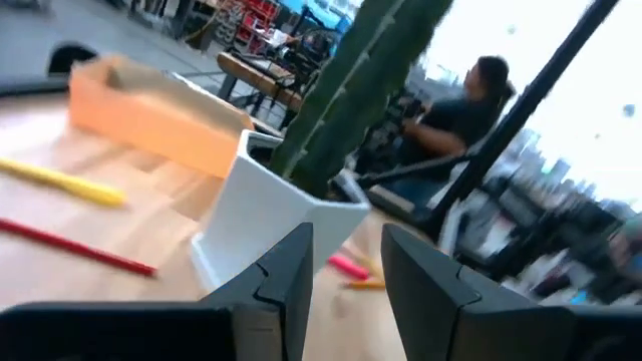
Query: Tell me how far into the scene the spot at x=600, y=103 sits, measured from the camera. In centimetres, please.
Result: 279.8
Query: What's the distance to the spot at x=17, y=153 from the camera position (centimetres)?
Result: 32.9
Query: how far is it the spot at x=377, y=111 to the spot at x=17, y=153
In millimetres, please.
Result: 364
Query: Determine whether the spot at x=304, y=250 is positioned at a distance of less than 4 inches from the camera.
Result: Yes.
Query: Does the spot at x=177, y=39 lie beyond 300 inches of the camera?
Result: No.
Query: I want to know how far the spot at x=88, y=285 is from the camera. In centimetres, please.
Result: 24.9
